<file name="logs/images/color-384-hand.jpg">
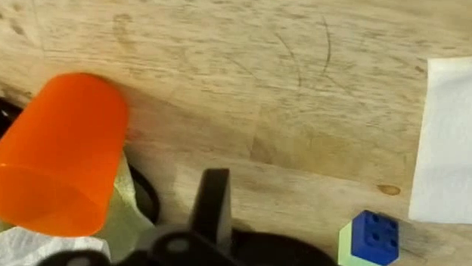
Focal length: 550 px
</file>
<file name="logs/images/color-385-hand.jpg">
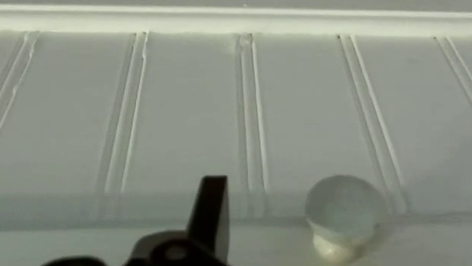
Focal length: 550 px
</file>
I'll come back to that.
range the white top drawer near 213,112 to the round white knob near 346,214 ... 4 inches
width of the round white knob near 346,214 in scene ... 1 inch
